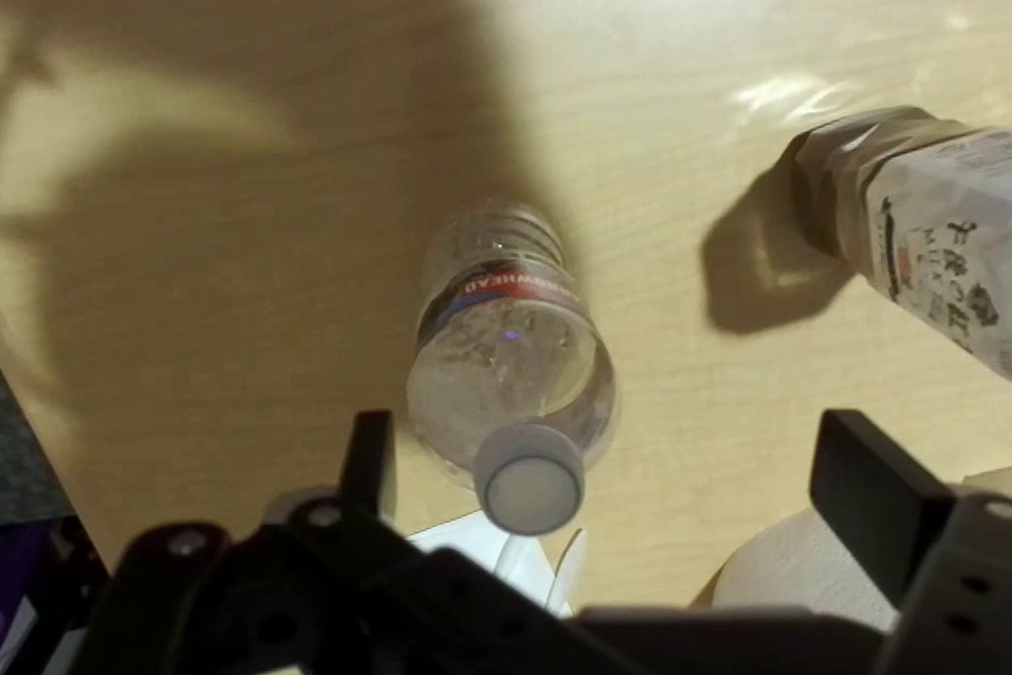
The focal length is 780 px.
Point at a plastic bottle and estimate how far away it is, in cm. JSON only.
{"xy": [514, 377], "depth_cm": 22.5}
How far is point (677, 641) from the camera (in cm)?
9.3
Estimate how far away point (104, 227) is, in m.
0.367
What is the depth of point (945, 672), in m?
0.078
